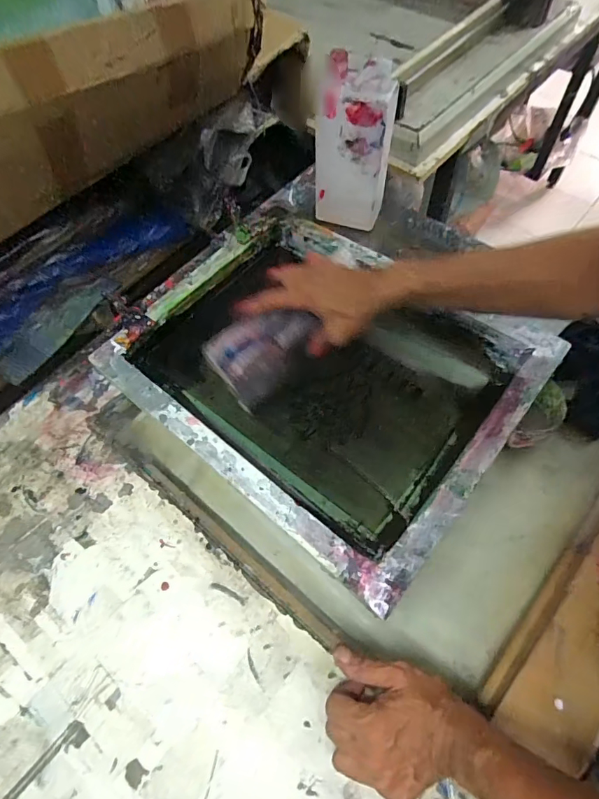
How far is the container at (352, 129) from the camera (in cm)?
61.2
